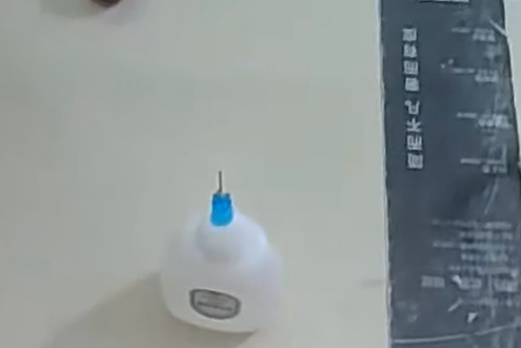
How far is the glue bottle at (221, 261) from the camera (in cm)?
26.9
